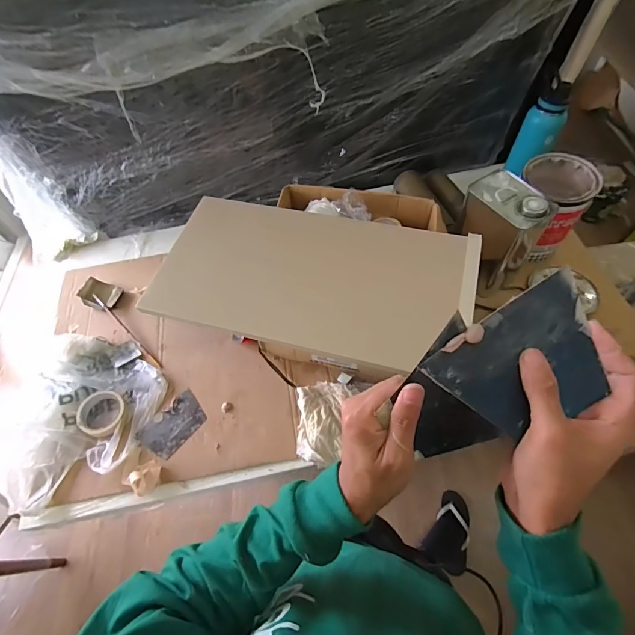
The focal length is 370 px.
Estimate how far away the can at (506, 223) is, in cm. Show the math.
Edges: (550, 201), (485, 289)
True size: about 25.0 cm
Size in the image = sqrt((550 - 485)^2 + (289 - 201)^2) = 109 px
Depth = focal length * true size / size in the image = 370 * 25.0 / 109 = 84.9 cm
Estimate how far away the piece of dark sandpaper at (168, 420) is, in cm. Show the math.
Edges: (143, 447), (194, 395)
True size: about 15.9 cm
Size in the image = sqrt((194 - 143)^2 + (447 - 395)^2) = 73 px
Depth = focal length * true size / size in the image = 370 * 15.9 / 73 = 80.6 cm
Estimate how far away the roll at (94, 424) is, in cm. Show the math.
Edges: (75, 414), (124, 414)
True size: about 10.6 cm
Size in the image = 124 - 75 = 49 px
Depth = focal length * true size / size in the image = 370 * 10.6 / 49 = 80.0 cm
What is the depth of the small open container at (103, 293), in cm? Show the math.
Edges: (80, 288), (117, 303)
True size: about 10.7 cm
Size in the image = sqrt((117 - 80)^2 + (303 - 288)^2) = 40 px
Depth = focal length * true size / size in the image = 370 * 10.7 / 40 = 99.0 cm
